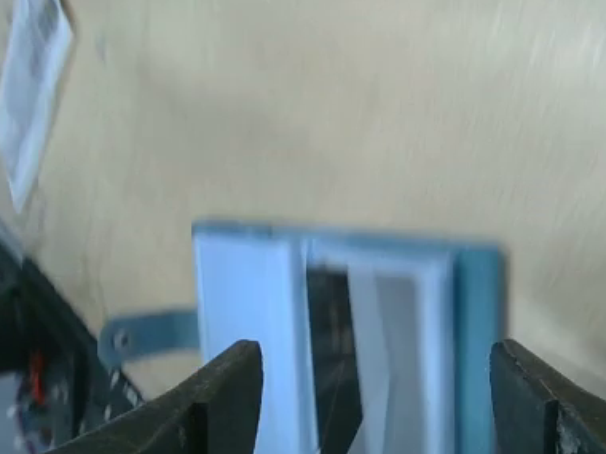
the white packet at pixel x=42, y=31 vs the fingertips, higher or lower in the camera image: higher
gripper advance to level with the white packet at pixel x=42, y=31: 11 in
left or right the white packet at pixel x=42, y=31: left
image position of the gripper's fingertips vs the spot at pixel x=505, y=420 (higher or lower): higher
